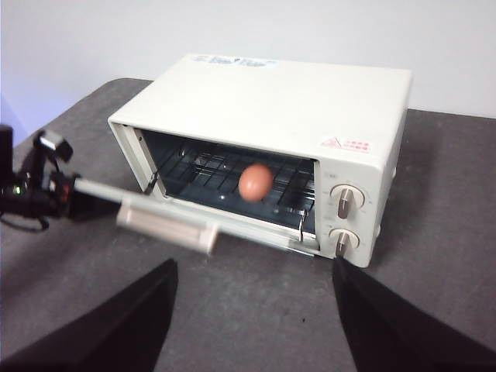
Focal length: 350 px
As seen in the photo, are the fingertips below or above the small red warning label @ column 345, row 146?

below

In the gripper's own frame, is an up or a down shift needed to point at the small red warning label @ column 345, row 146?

down

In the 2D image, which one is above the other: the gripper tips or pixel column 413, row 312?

the gripper tips

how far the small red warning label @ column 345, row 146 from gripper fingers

26.9cm

